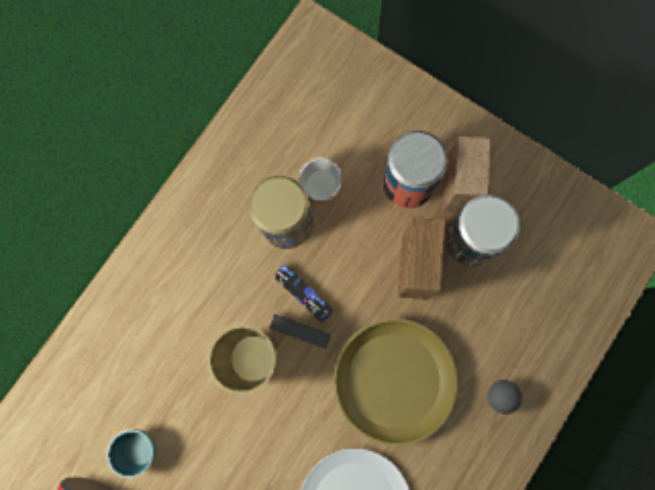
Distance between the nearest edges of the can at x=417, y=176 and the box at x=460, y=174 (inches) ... 0.5
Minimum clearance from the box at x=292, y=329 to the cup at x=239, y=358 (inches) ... 0.4
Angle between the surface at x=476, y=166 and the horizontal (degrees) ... 0
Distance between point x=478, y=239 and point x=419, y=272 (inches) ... 2.9
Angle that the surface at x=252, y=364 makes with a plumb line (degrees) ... 90
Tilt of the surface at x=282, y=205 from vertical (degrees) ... 90
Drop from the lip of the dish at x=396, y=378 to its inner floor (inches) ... 0.9
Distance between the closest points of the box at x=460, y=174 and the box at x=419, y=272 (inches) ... 1.5
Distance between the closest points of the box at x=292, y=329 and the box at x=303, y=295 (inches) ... 0.4
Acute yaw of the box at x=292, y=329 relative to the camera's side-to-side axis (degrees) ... 20
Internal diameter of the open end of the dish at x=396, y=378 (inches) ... 5.5
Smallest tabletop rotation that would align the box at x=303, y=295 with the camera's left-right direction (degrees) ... 43
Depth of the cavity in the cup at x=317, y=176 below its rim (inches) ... 1.4
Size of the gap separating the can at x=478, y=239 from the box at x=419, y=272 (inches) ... 0.7
